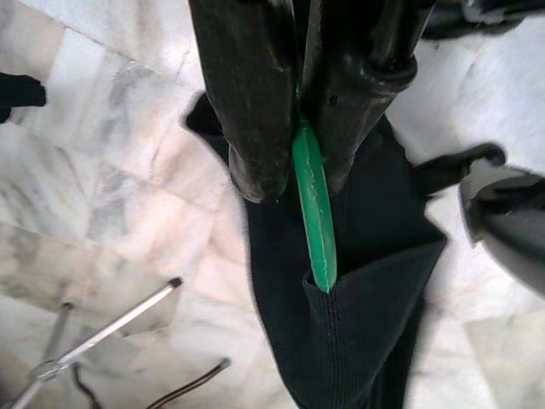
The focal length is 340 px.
What's the camera's distance to the surface at x=495, y=366? 0.833 m.
i need the depth for the surface at x=189, y=188 0.841 m.
Distance, the surface at x=222, y=351 to the surface at x=189, y=188? 0.510 m.
Which one is farther, camera-wise: the surface at x=187, y=146 or the surface at x=334, y=133? The surface at x=187, y=146.
What's the spatial distance between the surface at x=187, y=146 and the surface at x=495, y=366? 0.926 m.
Which is farther from the spot the photo was taken from, the surface at x=204, y=210 or the surface at x=222, y=351? The surface at x=222, y=351.
how far the surface at x=204, y=210 from the surface at x=153, y=360 0.579 m.
Estimate how far from the lens the surface at x=153, y=360 is. 1.090 m.
